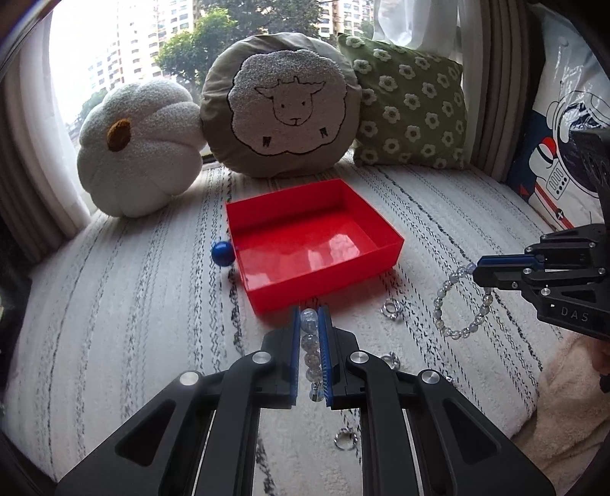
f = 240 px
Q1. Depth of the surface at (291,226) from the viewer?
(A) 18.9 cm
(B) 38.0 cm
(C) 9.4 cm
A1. (B)

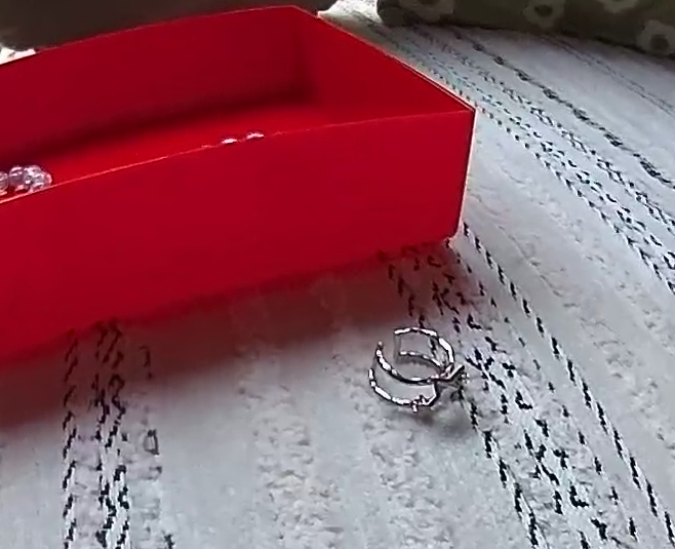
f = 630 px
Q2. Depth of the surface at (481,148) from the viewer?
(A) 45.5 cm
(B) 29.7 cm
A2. (B)

